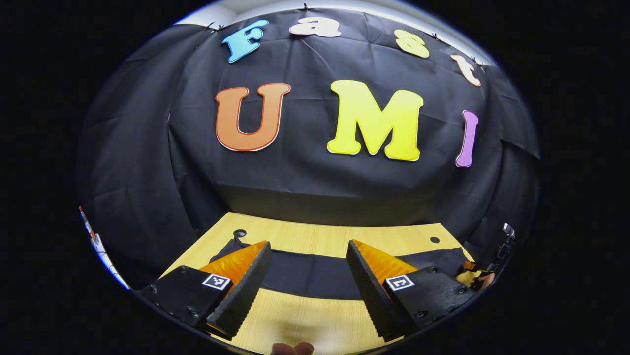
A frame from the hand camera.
1. Which is more close to camera, point (385, 239) or point (277, 290)?
Point (277, 290).
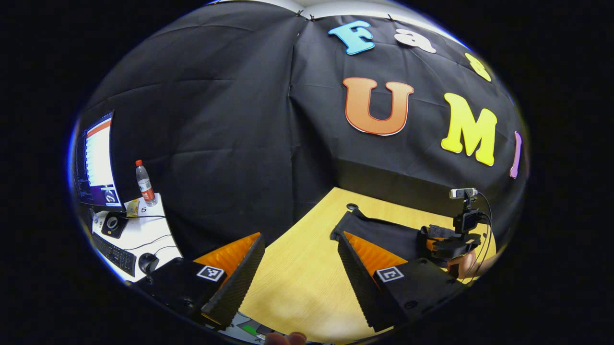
2. Which is more close to camera, point (227, 247) or point (285, 150)?
Point (227, 247).
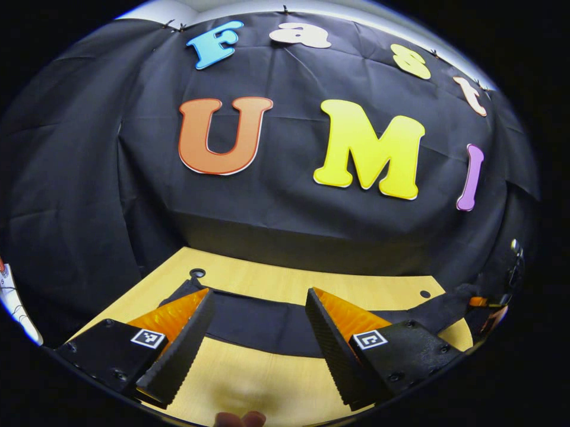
3. Which is more close to camera, the jeans at (262, 320) or point (165, 226)?
The jeans at (262, 320).
